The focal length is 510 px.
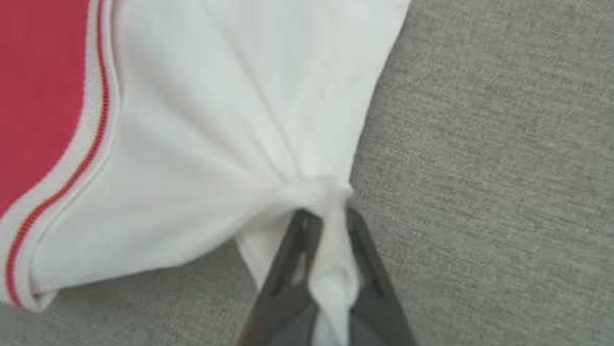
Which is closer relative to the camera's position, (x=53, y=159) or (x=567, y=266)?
(x=567, y=266)

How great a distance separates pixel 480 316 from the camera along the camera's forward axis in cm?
13.4

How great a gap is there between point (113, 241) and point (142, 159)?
23mm

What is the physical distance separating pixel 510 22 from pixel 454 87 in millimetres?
26

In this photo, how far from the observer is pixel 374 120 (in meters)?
0.149

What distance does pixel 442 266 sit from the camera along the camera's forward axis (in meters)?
0.138

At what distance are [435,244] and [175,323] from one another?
7.9 cm

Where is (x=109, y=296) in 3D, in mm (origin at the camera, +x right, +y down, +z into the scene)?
(-61, 38, 156)

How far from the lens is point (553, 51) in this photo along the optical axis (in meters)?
0.144

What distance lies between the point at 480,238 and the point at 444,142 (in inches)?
1.12

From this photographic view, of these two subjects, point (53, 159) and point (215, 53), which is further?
point (53, 159)

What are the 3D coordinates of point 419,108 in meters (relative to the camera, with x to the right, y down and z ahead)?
(0.033, -0.019, 0.147)

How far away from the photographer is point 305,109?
0.134 m

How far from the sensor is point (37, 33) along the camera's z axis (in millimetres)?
170

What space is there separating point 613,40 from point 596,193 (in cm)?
4.4

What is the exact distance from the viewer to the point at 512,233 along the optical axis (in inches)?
5.39

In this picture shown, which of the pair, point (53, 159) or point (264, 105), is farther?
point (53, 159)

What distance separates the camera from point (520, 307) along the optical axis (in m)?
0.133

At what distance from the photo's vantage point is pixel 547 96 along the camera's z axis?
14.2 cm

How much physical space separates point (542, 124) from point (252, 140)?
81 millimetres

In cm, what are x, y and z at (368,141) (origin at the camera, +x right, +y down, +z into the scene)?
(1.8, -0.9, 14.8)
